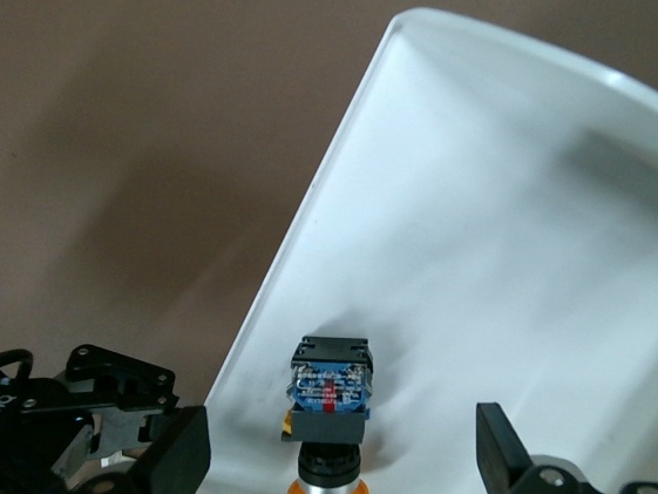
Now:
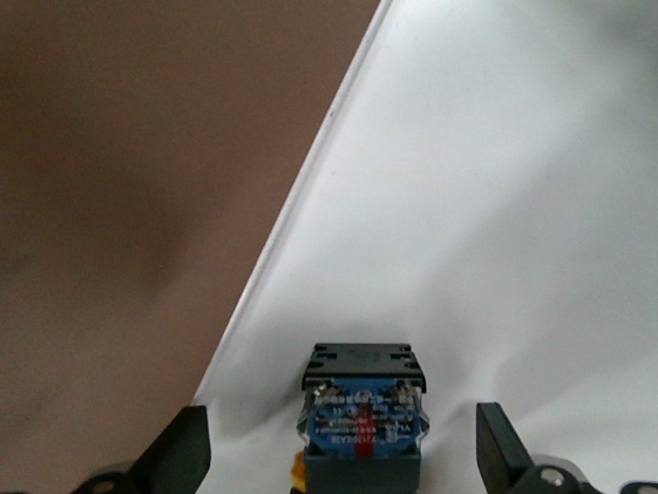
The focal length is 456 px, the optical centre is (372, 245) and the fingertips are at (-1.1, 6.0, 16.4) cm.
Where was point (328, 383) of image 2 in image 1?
[306, 365]
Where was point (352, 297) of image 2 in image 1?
[328, 306]
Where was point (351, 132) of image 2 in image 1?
[328, 195]
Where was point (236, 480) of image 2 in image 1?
[248, 424]
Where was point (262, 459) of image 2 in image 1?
[266, 411]
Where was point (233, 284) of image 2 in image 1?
[246, 292]
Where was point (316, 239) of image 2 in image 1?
[303, 267]
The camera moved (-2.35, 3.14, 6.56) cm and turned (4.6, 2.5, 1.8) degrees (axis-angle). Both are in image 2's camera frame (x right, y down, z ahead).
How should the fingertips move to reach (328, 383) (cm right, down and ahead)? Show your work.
In image 1: (306, 365)
Lens distortion: small
Without the rotation = (306, 365) rotated by (-4.6, -2.5, -1.8) degrees = (288, 409)
Parallax in x = 288 − 328 = -40 px
Pixels from centre = 288 − 372 = -84 px
Depth = (focal length × move right − pixels from centre × move ahead) ÷ parallax = (456 × (-2.35) − (-84) × 6.56) ÷ (-40) = (-1071.6 − (-551.04)) ÷ (-40) = -520.56 ÷ (-40) = 13.0 cm
Right of the camera = (x − centre x) × depth ÷ focal length = (328 − 372) × 13.0 ÷ 456 = -1.3 cm
Down from the camera = (y − centre y) × depth ÷ focal length = (383 − 245) × 13.0 ÷ 456 = 3.9 cm
Offset = (right, down, depth) − fingertips = (-1.3, 3.9, 13.0) − (-1.1, 6.0, 16.4) = (-0.2, -2.1, -3.4) cm
If I closed now, would that point be between the fingertips? no
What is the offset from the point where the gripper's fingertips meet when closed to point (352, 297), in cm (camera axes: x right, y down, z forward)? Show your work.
In image 1: (328, 306)
Lens distortion: small
Without the rotation = (328, 306) rotated by (-4.6, -2.5, -1.8) degrees = (310, 346)
Parallax in y = 346 − 297 = 49 px
Pixels from centre = 346 − 245 = 101 px
Depth = (focal length × move down − pixels from centre × move ahead) ÷ parallax = (456 × 3.14 − 101 × 6.56) ÷ 49 = (1431.84 − 662.56) ÷ 49 = 769.28 ÷ 49 = 15.7 cm
Right of the camera = (x − centre x) × depth ÷ focal length = (352 − 372) × 15.7 ÷ 456 = -0.7 cm
Down from the camera = (y − centre y) × depth ÷ focal length = (297 − 245) × 15.7 ÷ 456 = 1.8 cm
Offset = (right, down, depth) − fingertips = (-0.7, 1.8, 15.7) − (-1.1, 6.0, 16.4) = (0.4, -4.2, -0.7) cm
If I closed now, would that point be between the fingertips? no
